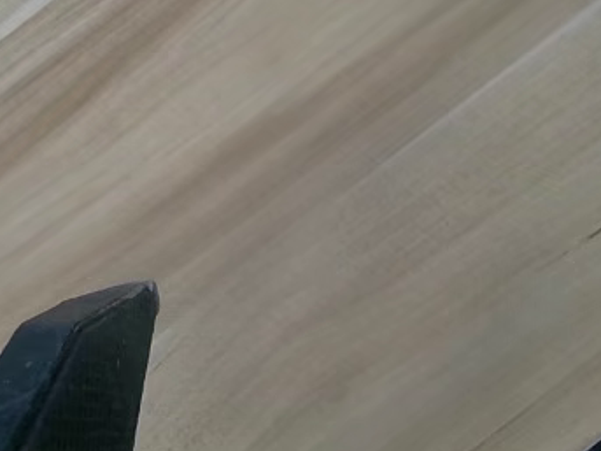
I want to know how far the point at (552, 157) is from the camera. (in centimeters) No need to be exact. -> About 22 cm
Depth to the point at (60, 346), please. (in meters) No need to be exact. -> About 0.07 m
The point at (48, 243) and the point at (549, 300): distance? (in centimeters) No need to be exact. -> About 18 cm
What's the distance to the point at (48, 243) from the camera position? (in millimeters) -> About 264 mm
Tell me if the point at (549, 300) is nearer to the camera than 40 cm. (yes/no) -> Yes
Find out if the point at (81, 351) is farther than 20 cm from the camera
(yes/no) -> No
